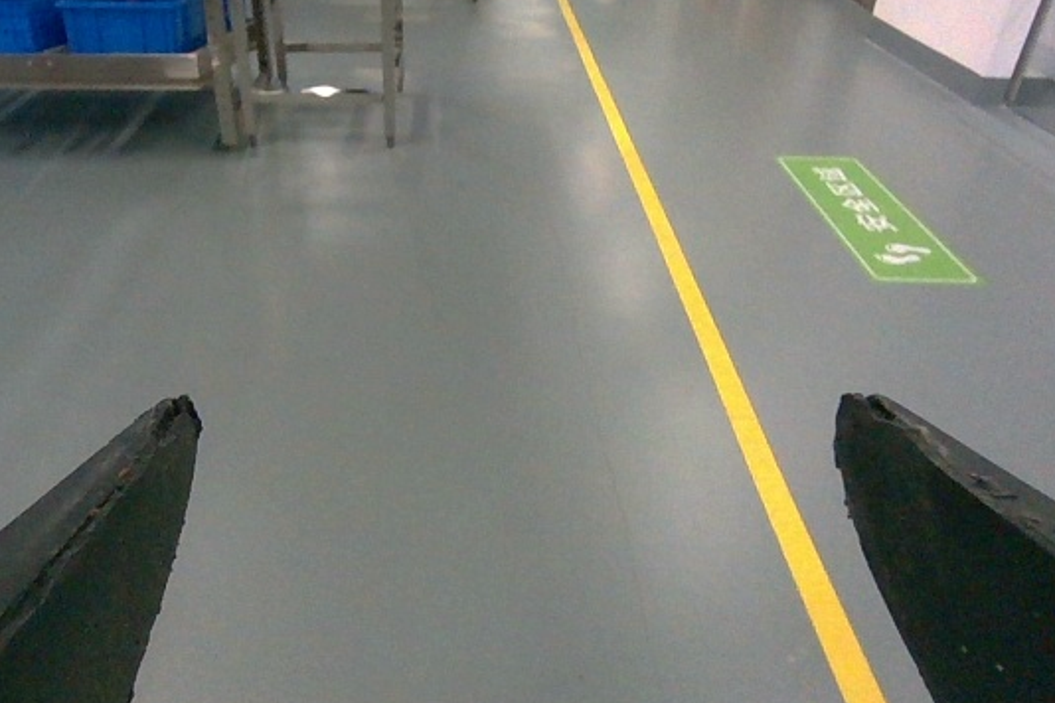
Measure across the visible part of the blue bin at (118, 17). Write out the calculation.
True span: about 39.5 cm
Edges: (64, 17), (202, 17)
Span in the image = 202 - 64 = 138 px
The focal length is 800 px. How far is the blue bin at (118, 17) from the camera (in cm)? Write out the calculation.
Depth = focal length * true span / span in the image = 800 * 39.5 / 138 = 229.0 cm
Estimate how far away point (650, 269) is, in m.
2.014
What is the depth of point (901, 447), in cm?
8.9
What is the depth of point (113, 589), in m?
0.079
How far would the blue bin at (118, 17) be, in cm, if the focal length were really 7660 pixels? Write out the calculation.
Depth = focal length * true span / span in the image = 7660 * 39.5 / 138 = 2192.5 cm
